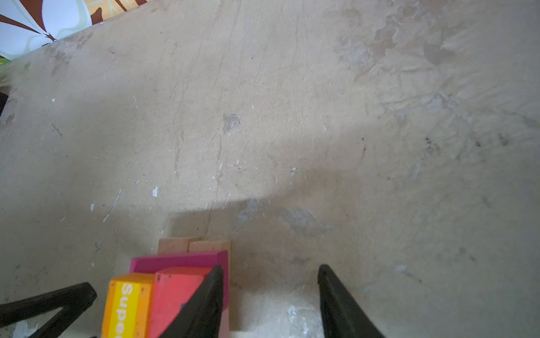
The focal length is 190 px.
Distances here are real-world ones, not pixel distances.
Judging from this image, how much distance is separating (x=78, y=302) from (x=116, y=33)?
27.1cm

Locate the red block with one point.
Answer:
[172,295]

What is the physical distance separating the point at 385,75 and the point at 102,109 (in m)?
0.28

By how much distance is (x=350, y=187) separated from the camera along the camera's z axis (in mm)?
124

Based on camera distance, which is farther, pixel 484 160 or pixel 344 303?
pixel 484 160

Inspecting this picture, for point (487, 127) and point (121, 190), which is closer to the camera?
point (487, 127)

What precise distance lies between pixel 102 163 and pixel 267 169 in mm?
170

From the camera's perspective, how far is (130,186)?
17.2cm

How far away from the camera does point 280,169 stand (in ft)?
0.46

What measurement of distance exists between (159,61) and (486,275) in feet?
0.98

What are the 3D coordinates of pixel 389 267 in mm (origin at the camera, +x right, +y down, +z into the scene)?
(69, 53, 109)

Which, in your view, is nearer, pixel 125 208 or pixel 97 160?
pixel 125 208

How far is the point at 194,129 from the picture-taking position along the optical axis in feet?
0.55

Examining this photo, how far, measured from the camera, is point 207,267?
0.350 feet

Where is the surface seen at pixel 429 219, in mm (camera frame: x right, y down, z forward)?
(92, 28, 109)

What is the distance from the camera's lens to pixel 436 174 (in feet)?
0.37

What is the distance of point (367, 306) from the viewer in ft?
0.35

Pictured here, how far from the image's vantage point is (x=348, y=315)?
0.06 meters
